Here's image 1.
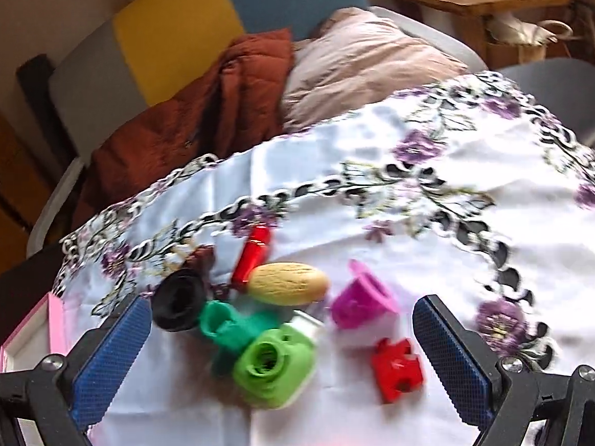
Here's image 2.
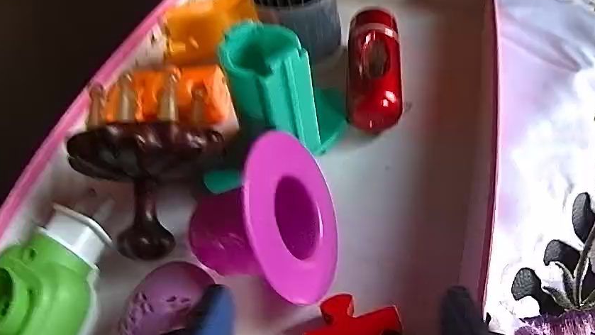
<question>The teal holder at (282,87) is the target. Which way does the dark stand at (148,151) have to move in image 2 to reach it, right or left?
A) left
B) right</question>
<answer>B) right</answer>
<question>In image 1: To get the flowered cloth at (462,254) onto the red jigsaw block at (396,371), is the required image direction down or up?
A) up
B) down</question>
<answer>B) down</answer>
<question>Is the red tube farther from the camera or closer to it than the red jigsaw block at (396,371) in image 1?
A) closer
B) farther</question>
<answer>B) farther</answer>
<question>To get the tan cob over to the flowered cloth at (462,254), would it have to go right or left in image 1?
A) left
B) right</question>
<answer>B) right</answer>
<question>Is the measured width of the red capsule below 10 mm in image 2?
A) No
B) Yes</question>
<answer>A) No</answer>
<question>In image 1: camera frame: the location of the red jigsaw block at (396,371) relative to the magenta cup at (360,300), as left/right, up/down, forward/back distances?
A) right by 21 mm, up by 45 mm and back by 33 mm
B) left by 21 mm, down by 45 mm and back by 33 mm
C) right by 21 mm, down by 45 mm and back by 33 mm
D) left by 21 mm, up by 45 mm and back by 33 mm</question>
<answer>C) right by 21 mm, down by 45 mm and back by 33 mm</answer>
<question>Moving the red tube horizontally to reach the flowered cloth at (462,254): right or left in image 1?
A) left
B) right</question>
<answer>B) right</answer>
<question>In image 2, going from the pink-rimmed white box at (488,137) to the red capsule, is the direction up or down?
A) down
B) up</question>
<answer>B) up</answer>
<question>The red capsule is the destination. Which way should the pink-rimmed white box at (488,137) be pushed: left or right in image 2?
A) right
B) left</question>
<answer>B) left</answer>
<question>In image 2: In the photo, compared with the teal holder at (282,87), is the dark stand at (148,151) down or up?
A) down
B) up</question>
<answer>A) down</answer>
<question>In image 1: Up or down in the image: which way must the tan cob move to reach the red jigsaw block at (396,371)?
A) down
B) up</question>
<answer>A) down</answer>
